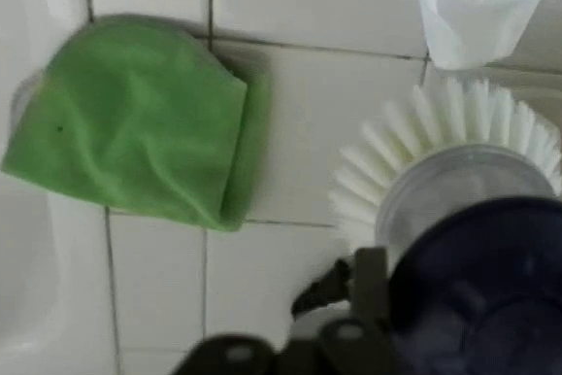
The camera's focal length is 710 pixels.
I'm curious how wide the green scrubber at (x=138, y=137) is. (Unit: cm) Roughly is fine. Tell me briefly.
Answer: The green scrubber at (x=138, y=137) measures 11cm across.
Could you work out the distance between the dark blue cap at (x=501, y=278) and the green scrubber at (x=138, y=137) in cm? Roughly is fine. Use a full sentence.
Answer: Taking depth into account, the dark blue cap at (x=501, y=278) and the green scrubber at (x=138, y=137) are 26cm apart.
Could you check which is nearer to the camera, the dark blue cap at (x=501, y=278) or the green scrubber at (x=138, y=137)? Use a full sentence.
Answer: Of the dark blue cap at (x=501, y=278) and the green scrubber at (x=138, y=137), the lower depth value goes to the dark blue cap.
